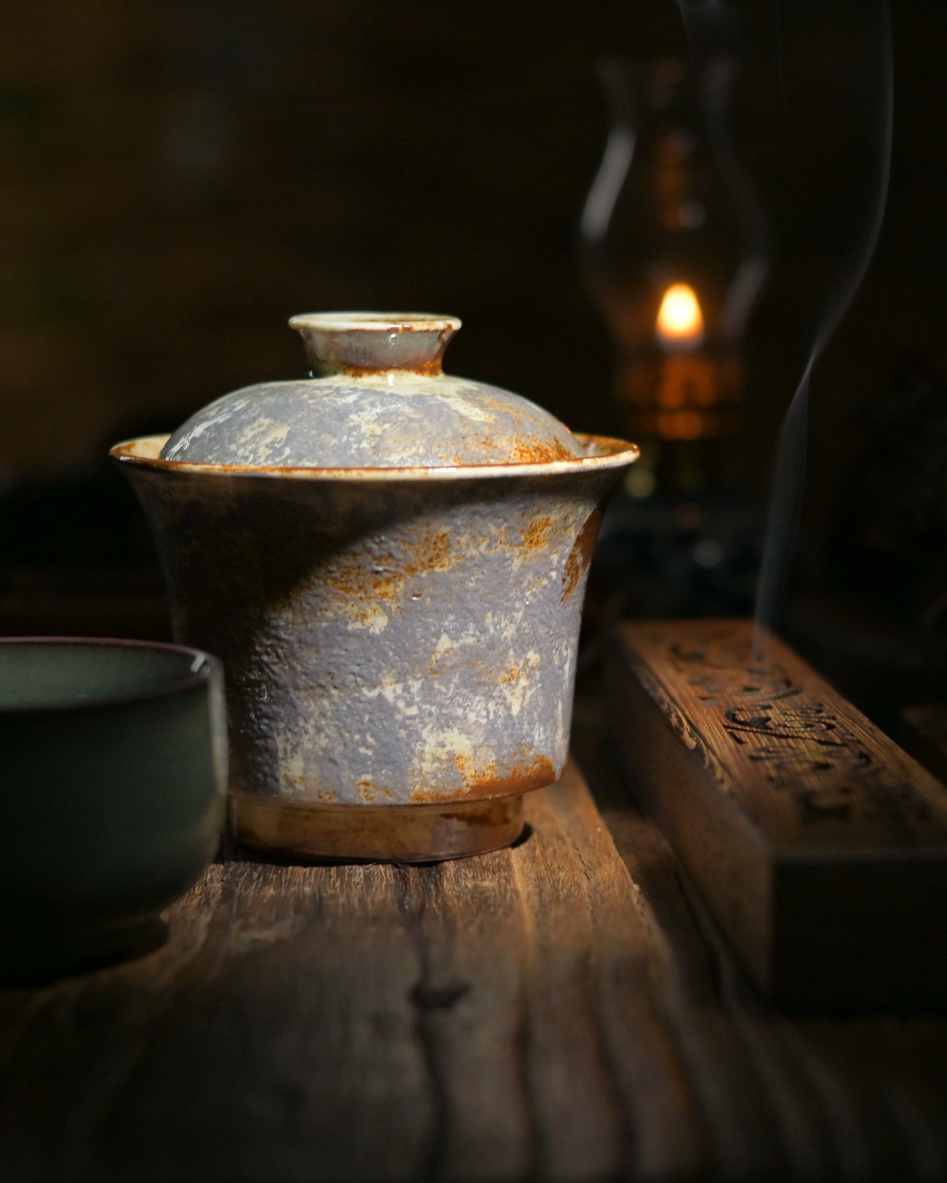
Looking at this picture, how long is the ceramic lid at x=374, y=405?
about 7 cm
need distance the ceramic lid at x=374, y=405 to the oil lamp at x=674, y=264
about 33 cm
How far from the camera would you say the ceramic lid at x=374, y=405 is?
about 39 cm
